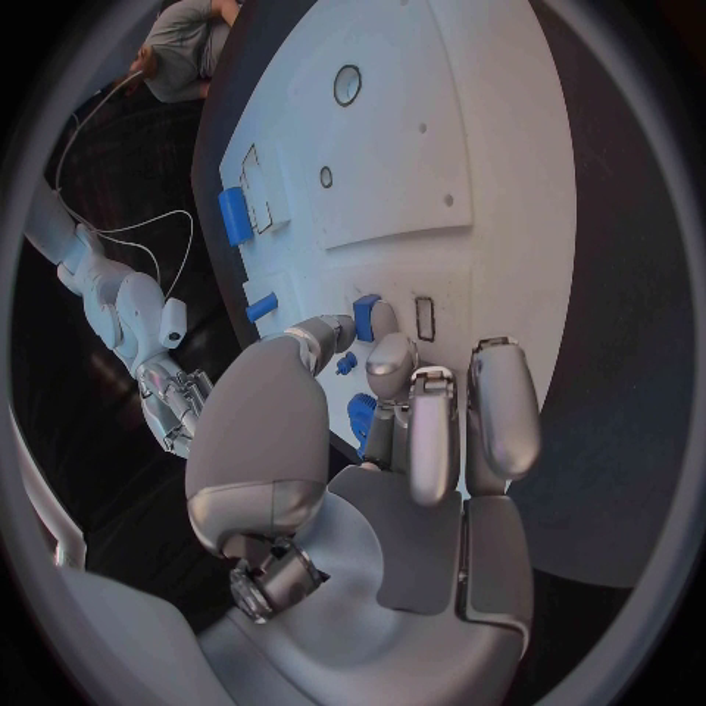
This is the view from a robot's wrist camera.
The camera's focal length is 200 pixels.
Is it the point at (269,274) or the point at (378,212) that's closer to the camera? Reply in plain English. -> The point at (378,212).
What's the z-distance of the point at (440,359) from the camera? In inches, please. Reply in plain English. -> It's 5 inches away.
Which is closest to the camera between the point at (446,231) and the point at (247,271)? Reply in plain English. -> That's the point at (446,231).
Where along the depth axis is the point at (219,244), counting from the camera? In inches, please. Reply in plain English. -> 14 inches, roughly.
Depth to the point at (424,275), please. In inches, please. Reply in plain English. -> 4 inches.
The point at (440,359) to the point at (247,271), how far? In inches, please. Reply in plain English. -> About 12 inches apart.
